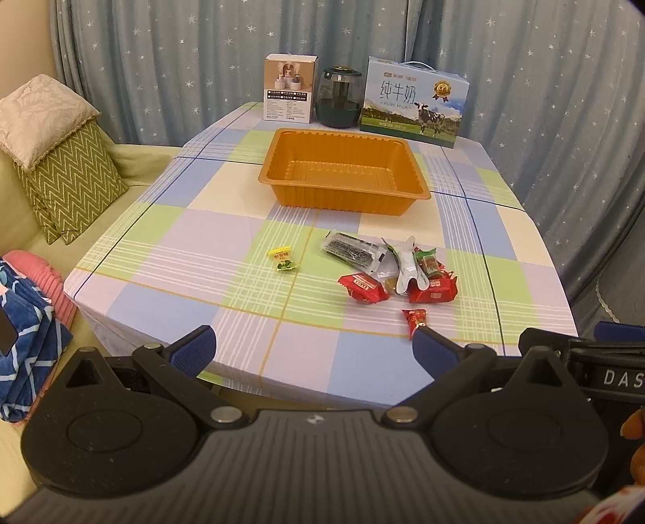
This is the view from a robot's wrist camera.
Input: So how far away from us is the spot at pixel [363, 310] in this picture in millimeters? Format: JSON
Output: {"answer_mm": 359}
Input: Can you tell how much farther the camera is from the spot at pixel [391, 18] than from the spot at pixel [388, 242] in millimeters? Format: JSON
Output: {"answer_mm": 187}
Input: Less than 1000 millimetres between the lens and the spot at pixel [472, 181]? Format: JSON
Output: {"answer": true}
